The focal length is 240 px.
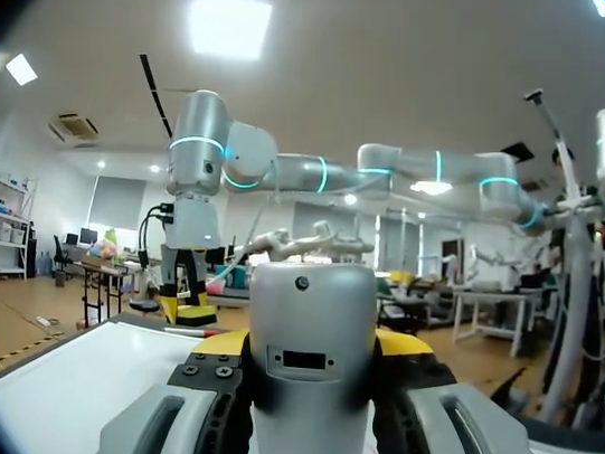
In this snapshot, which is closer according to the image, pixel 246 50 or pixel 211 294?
pixel 211 294

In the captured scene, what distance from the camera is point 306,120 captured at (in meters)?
2.654

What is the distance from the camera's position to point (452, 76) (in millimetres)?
1508

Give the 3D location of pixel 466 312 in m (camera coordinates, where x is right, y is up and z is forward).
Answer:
(3.107, -1.630, 3.503)

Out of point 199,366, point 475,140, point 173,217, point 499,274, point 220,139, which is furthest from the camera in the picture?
point 499,274

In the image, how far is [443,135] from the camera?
8.028ft

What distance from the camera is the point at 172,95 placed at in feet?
6.902

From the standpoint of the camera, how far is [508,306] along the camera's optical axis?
229.2 cm

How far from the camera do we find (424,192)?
4311 millimetres

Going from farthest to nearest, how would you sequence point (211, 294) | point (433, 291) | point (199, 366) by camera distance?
point (433, 291) > point (211, 294) > point (199, 366)

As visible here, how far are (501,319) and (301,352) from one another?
12.779 feet

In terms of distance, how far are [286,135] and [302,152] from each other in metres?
0.493

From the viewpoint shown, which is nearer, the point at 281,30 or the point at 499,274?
the point at 281,30

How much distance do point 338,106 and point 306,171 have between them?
2.179 m

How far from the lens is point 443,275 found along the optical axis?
451.1cm

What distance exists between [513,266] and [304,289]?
358.5 cm

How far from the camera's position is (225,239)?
4489 millimetres

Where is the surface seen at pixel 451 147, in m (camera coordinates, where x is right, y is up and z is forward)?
(2.013, 1.113, 2.648)

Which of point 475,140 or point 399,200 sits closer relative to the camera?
point 475,140

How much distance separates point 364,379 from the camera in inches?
2.86

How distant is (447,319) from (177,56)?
5474 millimetres

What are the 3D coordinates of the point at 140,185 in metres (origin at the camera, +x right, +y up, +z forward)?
(-3.468, 0.902, 4.144)

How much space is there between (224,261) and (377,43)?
406.0cm
